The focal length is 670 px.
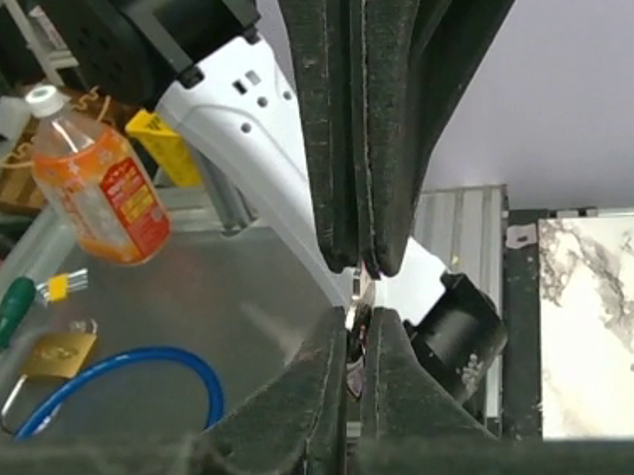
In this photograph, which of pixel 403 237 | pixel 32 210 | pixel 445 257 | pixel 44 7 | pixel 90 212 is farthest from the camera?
pixel 32 210

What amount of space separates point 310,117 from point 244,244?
0.634 meters

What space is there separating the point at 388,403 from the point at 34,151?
673mm

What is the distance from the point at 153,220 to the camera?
745mm

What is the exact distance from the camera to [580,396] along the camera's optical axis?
49.4 cm

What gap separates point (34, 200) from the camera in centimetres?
201.0

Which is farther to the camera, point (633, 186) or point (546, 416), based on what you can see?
point (633, 186)

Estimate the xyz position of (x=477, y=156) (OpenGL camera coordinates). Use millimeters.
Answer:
(167, 84, -675)

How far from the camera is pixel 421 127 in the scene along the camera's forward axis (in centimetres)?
12.9

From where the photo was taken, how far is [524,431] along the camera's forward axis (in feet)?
1.584

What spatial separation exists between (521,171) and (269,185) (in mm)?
380

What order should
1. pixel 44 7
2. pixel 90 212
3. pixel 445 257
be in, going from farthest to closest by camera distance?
pixel 90 212, pixel 445 257, pixel 44 7

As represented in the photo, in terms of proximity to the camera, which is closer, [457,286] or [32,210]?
[457,286]

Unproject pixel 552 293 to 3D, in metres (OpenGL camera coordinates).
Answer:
(0.210, -0.050, -0.576)

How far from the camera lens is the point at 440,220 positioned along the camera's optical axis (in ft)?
2.245

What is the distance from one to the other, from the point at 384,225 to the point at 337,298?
0.350m

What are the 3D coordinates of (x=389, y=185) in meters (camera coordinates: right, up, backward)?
(0.012, 0.009, -0.112)

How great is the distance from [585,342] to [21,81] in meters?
2.541

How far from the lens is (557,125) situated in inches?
24.72

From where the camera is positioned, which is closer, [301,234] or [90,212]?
[301,234]

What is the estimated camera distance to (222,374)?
0.611m

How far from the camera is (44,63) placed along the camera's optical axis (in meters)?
2.339

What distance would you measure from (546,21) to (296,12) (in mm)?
517
